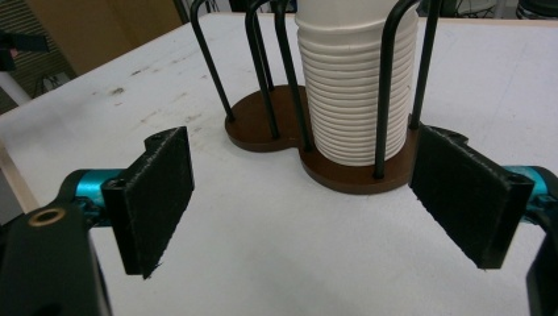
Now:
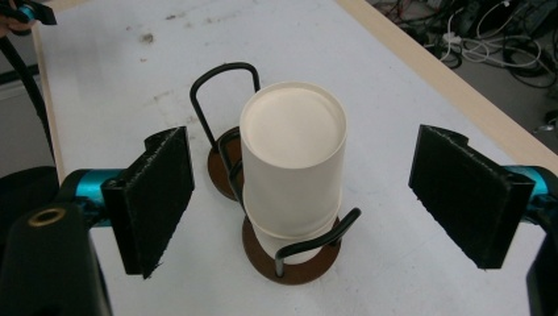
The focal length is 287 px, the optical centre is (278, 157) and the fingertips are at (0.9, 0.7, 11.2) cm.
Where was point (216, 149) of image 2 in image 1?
[231, 117]
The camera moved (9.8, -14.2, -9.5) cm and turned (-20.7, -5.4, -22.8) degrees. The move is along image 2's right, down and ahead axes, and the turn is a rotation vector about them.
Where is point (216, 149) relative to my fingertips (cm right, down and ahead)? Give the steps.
Same point in image 1: (231, 117)
Lens distortion: small
Corrected for the turn = (231, 117) rotated by (20.7, 5.4, 22.8) degrees = (297, -8)
Disparity in y = -8 - 149 = -157 px
Pixels from centre = -8 - 157 = -165 px
Depth = (focal length * move down - pixels from centre * move ahead) / disparity = (287 * (-14.2) - (-165) * (-9.5)) / (-157) = (-4075.4 - 1567.5) / (-157) = -5642.9 / (-157) = 35.9 cm
Right of the camera = (x - centre x) * depth / focal length = (216 - 278) * 35.9 / 287 = -7.8 cm
Down from the camera = (y - centre y) * depth / focal length = (149 - 157) * 35.9 / 287 = -1.0 cm
Offset = (right, down, depth) - fingertips = (-7.8, -1.0, 35.9) - (0.9, 0.7, 11.2) = (-8.7, -1.7, 24.7) cm
Between the fingers? no
